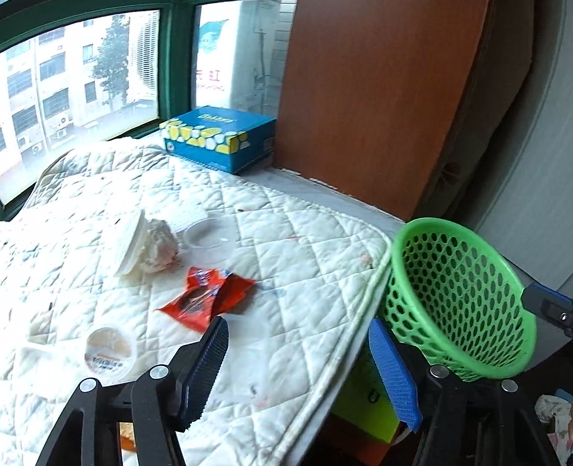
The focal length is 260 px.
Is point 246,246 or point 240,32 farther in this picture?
point 240,32

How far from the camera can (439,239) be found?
1.292 ft

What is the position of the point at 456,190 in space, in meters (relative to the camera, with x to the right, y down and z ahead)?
(0.499, -0.136, 0.650)

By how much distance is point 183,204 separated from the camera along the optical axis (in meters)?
0.379

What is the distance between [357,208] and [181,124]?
41.1 cm

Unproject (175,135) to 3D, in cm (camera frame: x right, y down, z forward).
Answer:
(-24.2, -21.5, 50.9)

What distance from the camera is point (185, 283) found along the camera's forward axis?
307 millimetres

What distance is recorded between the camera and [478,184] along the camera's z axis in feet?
2.011

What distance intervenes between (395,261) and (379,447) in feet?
1.252

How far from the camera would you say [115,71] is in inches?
20.30

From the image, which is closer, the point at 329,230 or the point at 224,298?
the point at 224,298

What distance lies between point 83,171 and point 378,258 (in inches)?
25.63

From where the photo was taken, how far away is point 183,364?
0.073 meters

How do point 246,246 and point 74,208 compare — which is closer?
point 246,246

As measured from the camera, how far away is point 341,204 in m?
0.474

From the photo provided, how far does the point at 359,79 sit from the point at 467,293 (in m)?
0.426

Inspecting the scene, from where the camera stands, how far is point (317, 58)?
371mm

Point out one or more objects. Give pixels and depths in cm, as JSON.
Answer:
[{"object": "crumpled red foil wrapper", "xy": [208, 296], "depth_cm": 26.3}]
